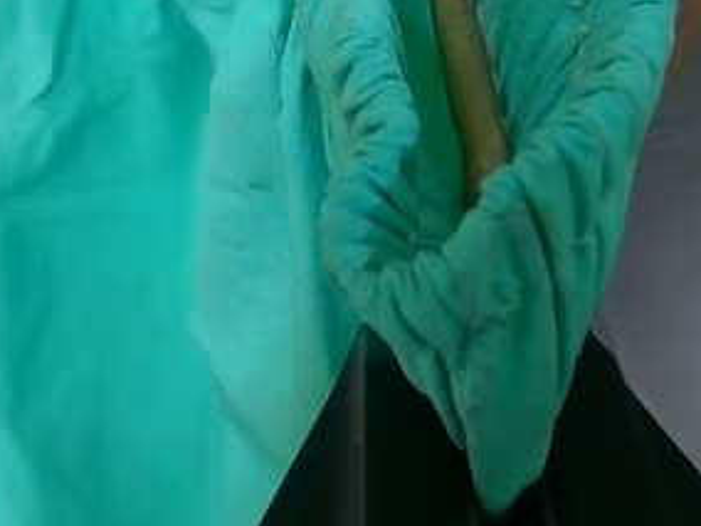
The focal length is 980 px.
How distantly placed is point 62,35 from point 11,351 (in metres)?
0.087

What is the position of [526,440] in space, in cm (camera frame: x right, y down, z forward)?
(1.2, 1.2, 6.5)

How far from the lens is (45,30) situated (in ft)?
0.879

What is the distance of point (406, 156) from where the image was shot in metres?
0.076

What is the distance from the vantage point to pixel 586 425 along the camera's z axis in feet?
0.218

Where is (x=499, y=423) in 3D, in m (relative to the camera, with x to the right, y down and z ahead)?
(0.010, 0.011, 0.065)

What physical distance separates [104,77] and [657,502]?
233 mm

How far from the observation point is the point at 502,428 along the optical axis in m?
0.065

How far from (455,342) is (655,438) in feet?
0.052

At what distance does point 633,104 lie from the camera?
70mm

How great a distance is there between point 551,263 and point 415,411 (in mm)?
14

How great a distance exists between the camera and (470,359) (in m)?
0.065

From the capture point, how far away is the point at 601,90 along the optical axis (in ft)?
0.230

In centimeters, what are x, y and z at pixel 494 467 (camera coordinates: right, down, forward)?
(1.0, 1.4, 6.5)

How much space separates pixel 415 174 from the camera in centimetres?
7.8

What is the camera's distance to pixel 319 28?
8.9 centimetres
